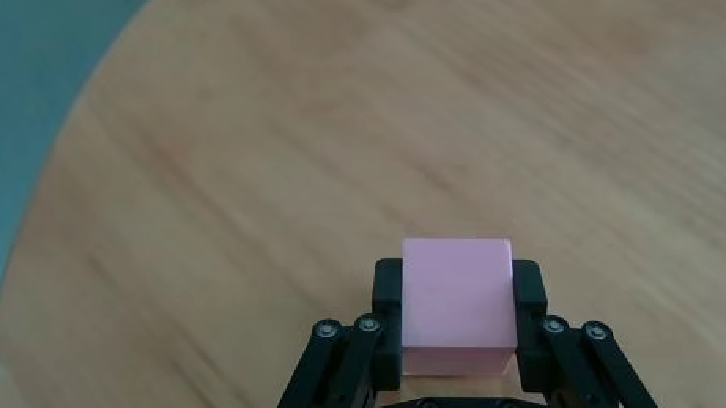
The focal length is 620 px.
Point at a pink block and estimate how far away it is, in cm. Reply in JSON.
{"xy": [459, 314], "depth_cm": 15.5}
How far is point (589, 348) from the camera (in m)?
0.142
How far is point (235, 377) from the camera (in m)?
0.182
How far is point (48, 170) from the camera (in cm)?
22.2
